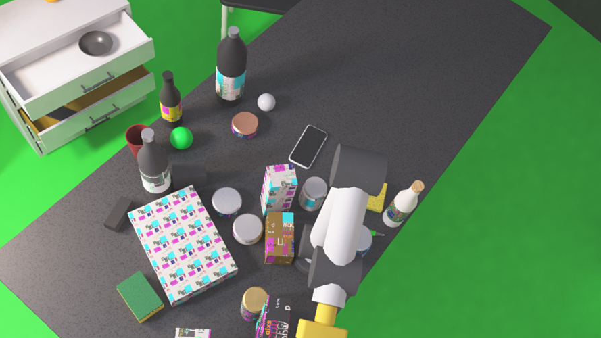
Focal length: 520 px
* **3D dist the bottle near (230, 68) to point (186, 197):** 39 cm
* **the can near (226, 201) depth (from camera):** 150 cm
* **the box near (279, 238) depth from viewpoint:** 143 cm
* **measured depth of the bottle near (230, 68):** 151 cm
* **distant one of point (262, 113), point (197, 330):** point (262, 113)
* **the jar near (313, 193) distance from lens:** 148 cm
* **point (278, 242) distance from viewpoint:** 142 cm
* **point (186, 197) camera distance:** 147 cm
